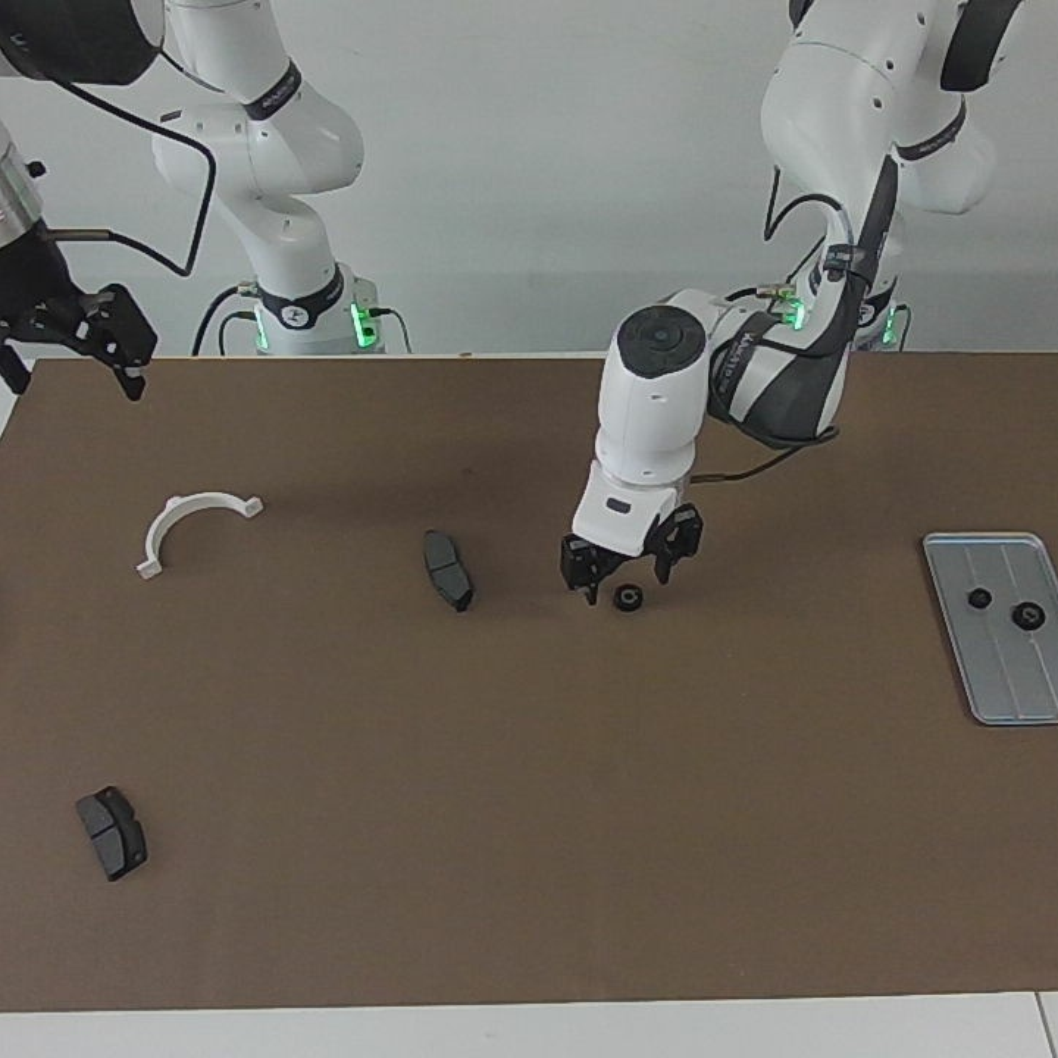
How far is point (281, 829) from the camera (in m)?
0.86
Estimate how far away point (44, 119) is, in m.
1.57
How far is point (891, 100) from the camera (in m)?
0.75
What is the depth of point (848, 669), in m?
0.97
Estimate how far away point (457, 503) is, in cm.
109.6
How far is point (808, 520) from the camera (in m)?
1.09
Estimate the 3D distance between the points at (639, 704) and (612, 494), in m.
0.27
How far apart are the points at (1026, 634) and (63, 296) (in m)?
0.97
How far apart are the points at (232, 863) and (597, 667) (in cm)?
39.9
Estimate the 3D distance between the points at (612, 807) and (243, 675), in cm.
41.2
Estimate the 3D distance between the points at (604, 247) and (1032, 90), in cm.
82.8
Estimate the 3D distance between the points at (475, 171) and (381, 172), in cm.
17.6
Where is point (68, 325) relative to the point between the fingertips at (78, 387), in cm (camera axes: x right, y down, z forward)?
3.5, -3.2, -7.5
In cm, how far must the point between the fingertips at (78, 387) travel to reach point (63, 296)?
11.4
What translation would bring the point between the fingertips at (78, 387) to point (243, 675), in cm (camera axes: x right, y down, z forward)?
4.4, 26.8, 23.1
